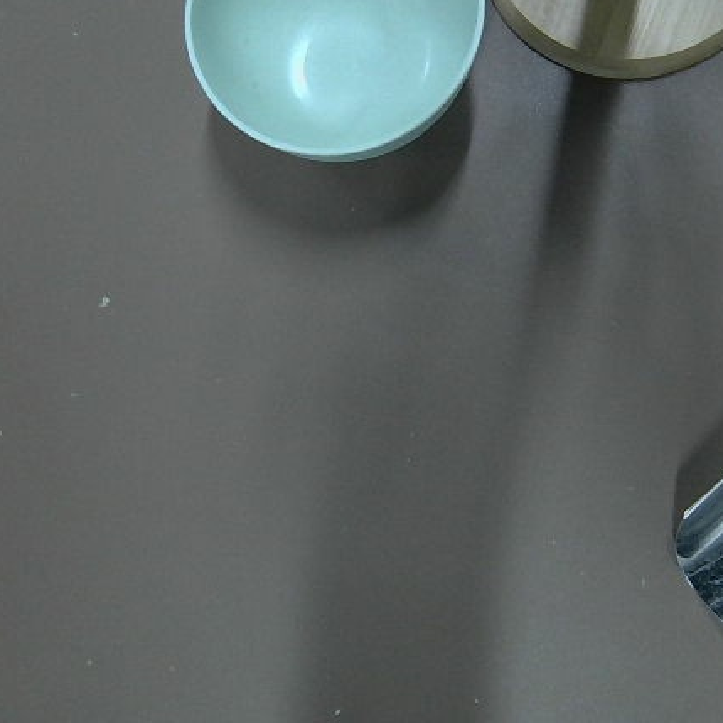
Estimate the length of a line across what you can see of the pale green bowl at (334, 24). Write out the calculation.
Real span ~ 13.1 cm
Edges: (186, 37), (479, 37)
Span in the image = 479 - 186 = 293 px
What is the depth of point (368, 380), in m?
0.38
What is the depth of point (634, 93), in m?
0.38
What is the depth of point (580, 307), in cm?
37.2
